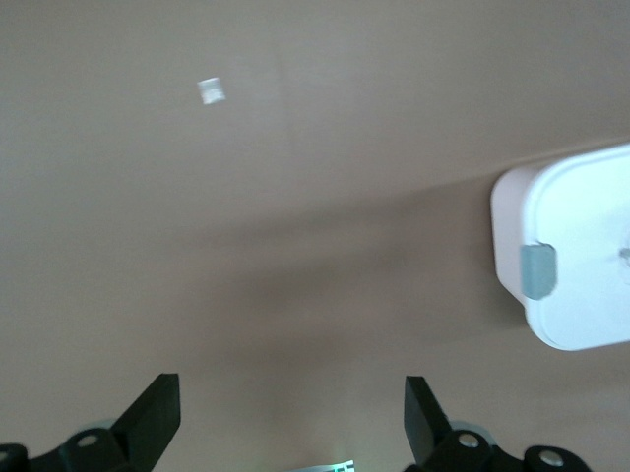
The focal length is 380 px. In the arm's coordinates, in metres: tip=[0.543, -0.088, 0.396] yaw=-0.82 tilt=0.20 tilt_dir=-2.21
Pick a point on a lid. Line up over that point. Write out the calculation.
Lid: pixel (576, 206)
Spot straight below the gripper: (299, 205)
Offset right in the image ~ 0.304 m
Offset up in the image ~ 0.018 m
Image right, in the arm's axes = (cos(yaw), sin(yaw)) = (cos(-0.82), sin(-0.82)) = (0.682, -0.731)
Image up, in the arm's axes = (-sin(yaw), cos(yaw)) = (0.731, 0.682)
Move = offset right * image right + offset up * image up = 0.304 * (0.682, -0.731) + 0.018 * (0.731, 0.682) = (0.220, -0.210) m
New position = tip + move = (0.543, -0.088) + (0.220, -0.210) = (0.763, -0.298) m
Distance to move = sqrt(0.220**2 + (-0.210)**2) = 0.304 m
Lined up before moving (within 0.02 m)? 0.304 >= 0.02, so no
